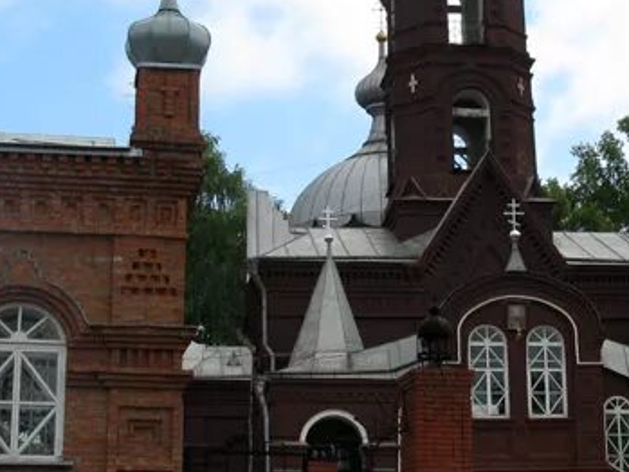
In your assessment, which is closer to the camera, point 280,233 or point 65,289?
point 65,289

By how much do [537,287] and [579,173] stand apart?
67.3ft

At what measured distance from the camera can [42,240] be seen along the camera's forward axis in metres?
14.8

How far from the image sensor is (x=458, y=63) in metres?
31.9

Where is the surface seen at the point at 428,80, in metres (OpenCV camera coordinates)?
(2.55, -3.50, 31.85)

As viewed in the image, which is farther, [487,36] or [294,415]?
[487,36]

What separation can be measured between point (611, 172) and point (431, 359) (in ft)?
111

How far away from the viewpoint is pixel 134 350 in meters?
14.6

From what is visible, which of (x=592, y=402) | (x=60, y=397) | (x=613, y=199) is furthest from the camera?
(x=613, y=199)

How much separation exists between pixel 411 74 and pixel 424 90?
52 centimetres

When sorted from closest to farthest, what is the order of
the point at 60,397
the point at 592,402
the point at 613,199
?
the point at 60,397, the point at 592,402, the point at 613,199

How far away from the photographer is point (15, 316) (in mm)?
14698

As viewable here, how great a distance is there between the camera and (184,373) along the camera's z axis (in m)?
14.6

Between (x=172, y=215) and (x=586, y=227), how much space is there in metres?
30.4

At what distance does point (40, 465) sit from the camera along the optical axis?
46.9 ft

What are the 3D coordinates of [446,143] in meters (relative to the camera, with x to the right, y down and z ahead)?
(2.97, -2.09, 31.98)

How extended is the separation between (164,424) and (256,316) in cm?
1769

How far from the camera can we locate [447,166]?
32.0 meters

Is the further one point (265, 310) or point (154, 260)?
point (265, 310)

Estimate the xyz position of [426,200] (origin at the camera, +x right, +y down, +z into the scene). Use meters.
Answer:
(2.48, -0.78, 31.58)

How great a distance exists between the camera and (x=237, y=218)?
43265 mm

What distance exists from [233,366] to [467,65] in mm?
8491

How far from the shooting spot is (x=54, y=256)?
14.8m
